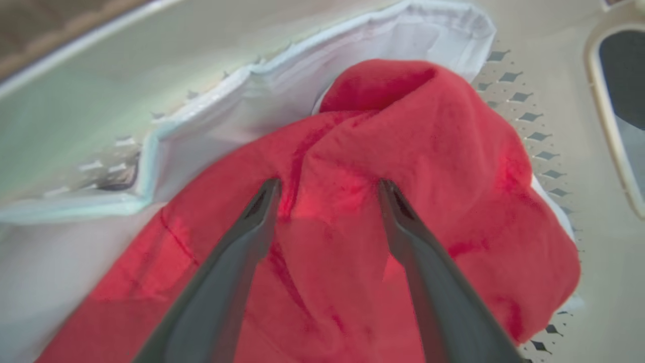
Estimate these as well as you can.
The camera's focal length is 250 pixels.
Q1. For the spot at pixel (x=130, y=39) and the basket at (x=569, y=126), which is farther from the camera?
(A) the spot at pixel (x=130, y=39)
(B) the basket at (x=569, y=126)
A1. (B) the basket at (x=569, y=126)

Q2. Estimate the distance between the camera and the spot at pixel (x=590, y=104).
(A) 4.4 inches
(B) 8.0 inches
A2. (A) 4.4 inches

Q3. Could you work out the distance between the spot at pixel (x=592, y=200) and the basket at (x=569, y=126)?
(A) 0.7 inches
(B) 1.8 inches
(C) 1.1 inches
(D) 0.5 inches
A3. (B) 1.8 inches

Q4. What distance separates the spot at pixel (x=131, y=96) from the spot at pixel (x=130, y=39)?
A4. 0.7 inches

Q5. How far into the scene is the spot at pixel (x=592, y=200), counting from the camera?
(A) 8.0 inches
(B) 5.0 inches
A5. (B) 5.0 inches

